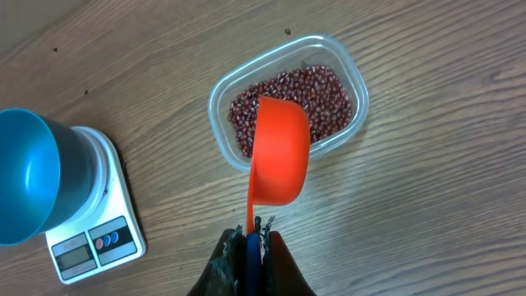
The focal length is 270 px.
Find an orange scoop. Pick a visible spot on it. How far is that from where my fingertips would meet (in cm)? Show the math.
Where the fingertips would meet: pixel (260, 244), depth ~ 9.5 cm
Orange scoop: pixel (282, 138), depth ~ 12.5 cm
Ahead = object depth - fingertip depth = 12.5 - 9.5 = 3.0 cm
Right of the fingertips ~ 1.0 cm
Down from the fingertips ~ -3.9 cm
Distance = sqrt(ahead**2 + right**2 + down**2) = sqrt(3.0**2 + 1.0**2 + (-3.9)**2) = 5.0 cm
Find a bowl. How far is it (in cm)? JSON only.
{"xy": [315, 49], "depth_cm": 28.1}
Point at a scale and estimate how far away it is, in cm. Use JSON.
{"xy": [95, 242], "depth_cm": 37.9}
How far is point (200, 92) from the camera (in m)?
0.380
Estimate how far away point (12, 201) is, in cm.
37.4
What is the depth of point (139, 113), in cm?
40.4
